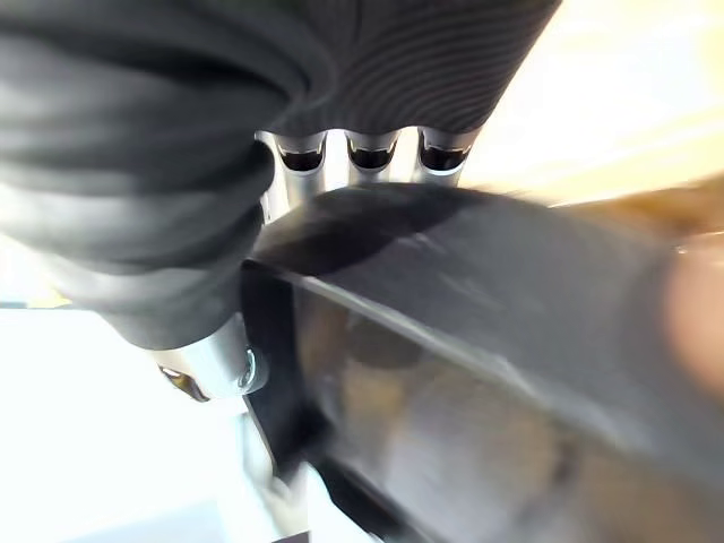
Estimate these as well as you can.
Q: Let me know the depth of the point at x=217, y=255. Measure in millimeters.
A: 72 mm
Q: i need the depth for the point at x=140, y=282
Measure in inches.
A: 2.7 in
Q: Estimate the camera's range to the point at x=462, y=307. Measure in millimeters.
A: 93 mm
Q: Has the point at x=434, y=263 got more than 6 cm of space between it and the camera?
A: Yes
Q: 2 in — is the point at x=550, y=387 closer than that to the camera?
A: No
